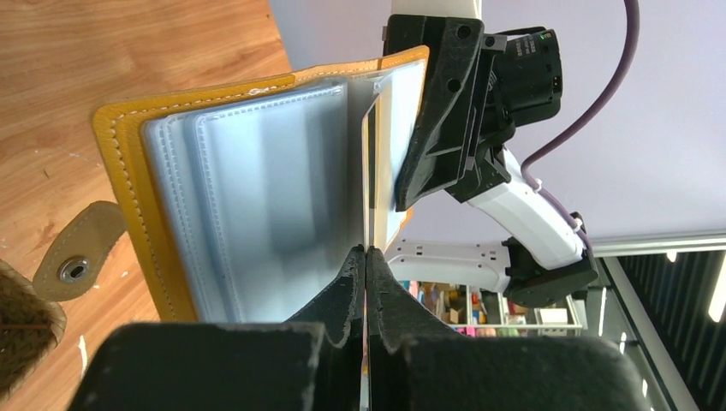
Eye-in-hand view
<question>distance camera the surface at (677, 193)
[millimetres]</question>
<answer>728 millimetres</answer>
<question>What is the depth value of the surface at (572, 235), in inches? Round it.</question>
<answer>18 inches</answer>
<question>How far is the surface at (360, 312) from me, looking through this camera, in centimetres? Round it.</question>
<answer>8 centimetres</answer>
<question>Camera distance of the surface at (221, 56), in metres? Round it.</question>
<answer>0.49 metres</answer>
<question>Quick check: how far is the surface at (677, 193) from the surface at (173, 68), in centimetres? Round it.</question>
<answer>90 centimetres</answer>
